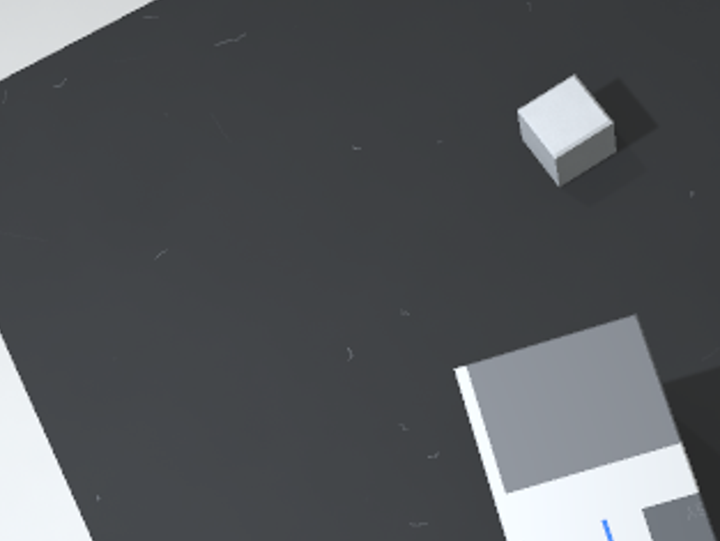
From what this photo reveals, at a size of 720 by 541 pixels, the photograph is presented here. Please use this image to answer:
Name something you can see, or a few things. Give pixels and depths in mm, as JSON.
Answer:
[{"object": "cube", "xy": [567, 130], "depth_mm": 860}]

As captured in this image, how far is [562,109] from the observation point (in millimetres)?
864

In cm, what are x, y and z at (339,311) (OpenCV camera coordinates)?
(-0.9, 1.7, 87.3)

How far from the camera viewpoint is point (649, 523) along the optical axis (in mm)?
735

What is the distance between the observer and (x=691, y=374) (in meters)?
0.838

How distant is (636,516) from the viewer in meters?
0.737

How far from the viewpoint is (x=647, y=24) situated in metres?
0.906

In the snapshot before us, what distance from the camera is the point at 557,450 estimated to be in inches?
29.58

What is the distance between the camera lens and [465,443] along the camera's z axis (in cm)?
84.0

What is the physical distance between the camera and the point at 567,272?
2.835ft
